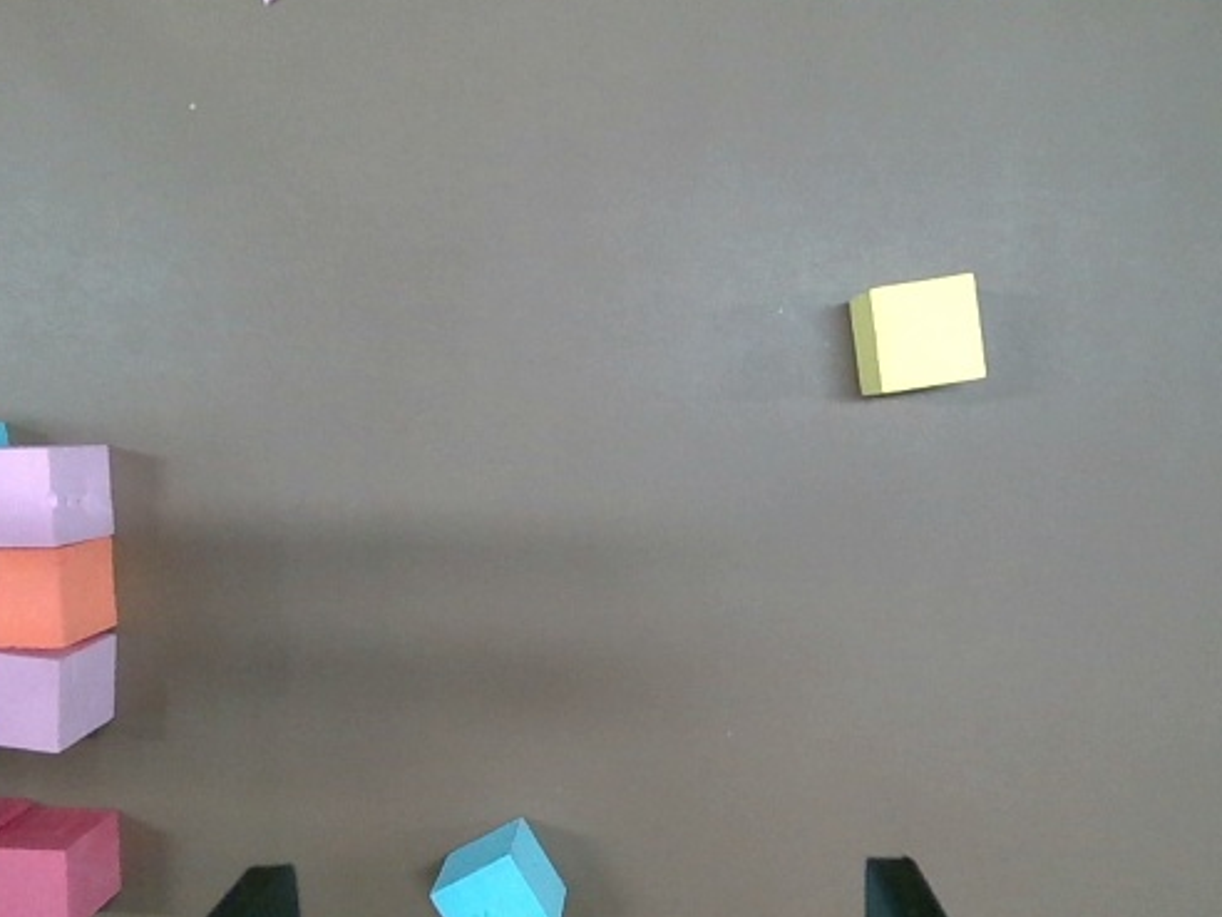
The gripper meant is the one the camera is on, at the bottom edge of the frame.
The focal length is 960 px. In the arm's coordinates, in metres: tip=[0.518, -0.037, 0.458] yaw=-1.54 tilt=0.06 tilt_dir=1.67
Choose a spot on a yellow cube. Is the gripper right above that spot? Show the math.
Yellow cube: at (917, 331)
Going straight down, the gripper lands at: (668, 530)
Error right in the image ~ 0.142 m
Error up in the image ~ 0.119 m
Image right, in the arm's axes = (cos(yaw), sin(yaw)) = (cos(-1.54), sin(-1.54)) = (0.031, -1.000)
Image up, in the arm's axes = (-sin(yaw), cos(yaw)) = (1.000, 0.031)
Move = error right * image right + error up * image up = 0.142 * (0.031, -1.000) + 0.119 * (1.000, 0.031) = (0.123, -0.138) m
Goal = tip + move = (0.518, -0.037) + (0.123, -0.138) = (0.641, -0.175) m
Length of the move = sqrt(0.123**2 + (-0.138)**2) = 0.185 m
Lined up (within 0.02 m)? 0.185 >= 0.02, so no
